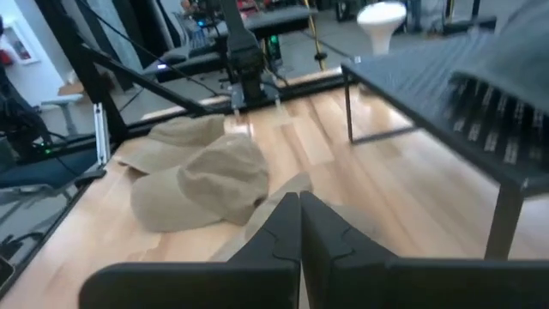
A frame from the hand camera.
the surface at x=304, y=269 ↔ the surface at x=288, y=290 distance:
5.9 centimetres
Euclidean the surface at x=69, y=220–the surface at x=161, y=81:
77.0 centimetres
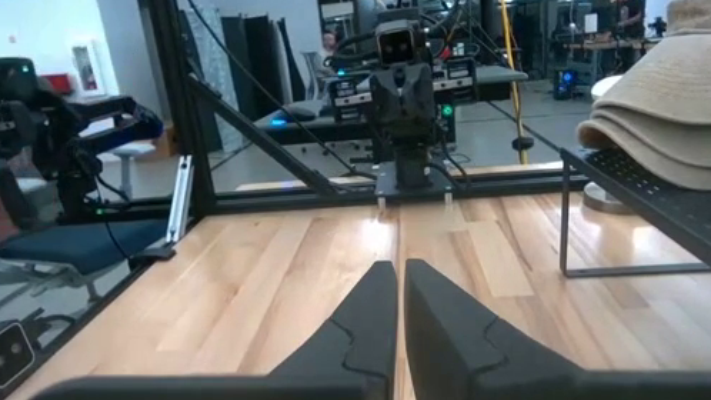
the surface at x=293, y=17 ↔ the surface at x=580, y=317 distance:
427.6 centimetres
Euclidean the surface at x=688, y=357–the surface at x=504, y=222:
30.8 centimetres
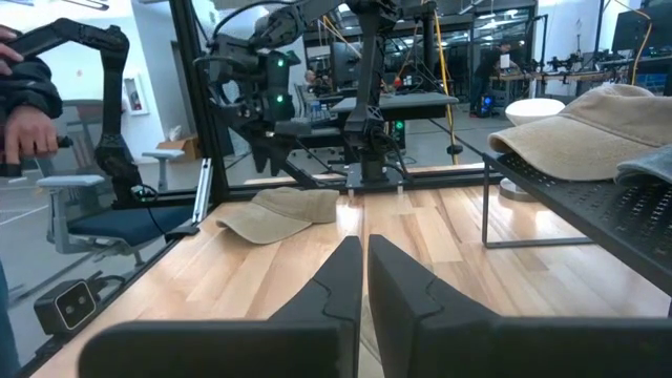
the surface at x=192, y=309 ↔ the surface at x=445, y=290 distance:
41.9 centimetres
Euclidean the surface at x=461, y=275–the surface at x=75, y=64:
445.9 centimetres
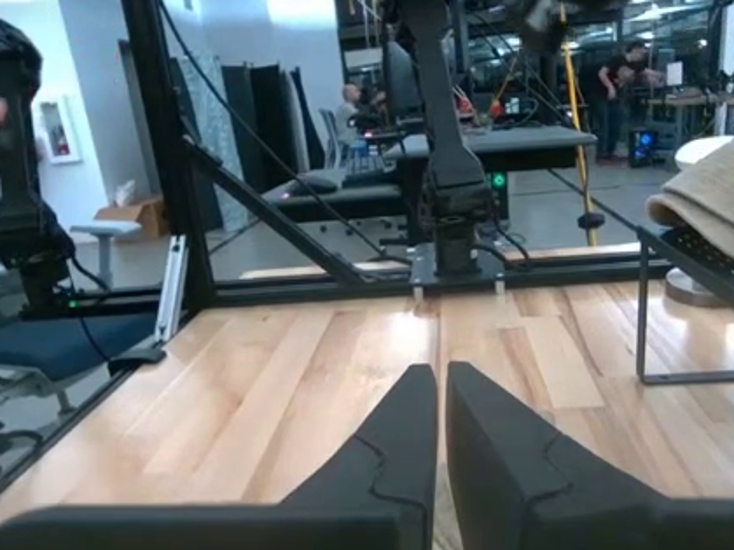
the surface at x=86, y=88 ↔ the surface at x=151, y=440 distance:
459.4 centimetres
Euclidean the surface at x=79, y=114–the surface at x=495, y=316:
448.9 centimetres
